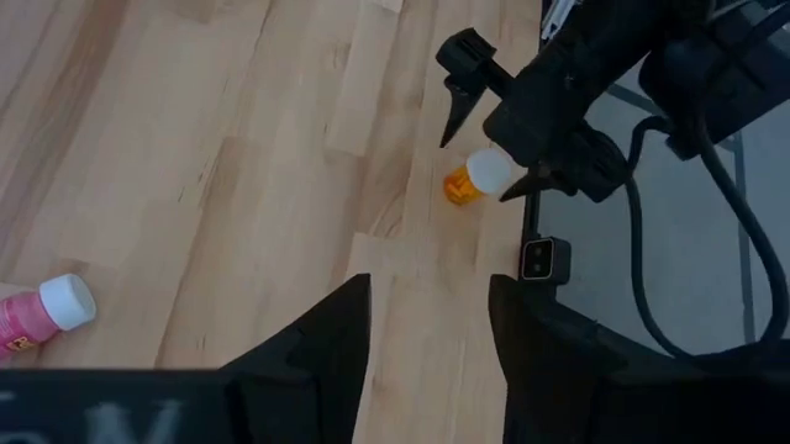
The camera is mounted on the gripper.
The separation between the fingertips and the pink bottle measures 12.0 inches.
